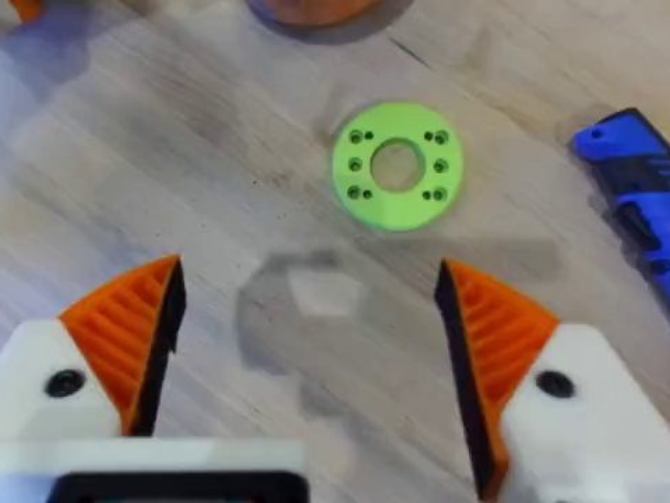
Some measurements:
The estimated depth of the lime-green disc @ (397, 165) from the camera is 366 millimetres.
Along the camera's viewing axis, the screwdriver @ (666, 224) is 333 millimetres out.
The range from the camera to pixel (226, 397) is 372 millimetres.
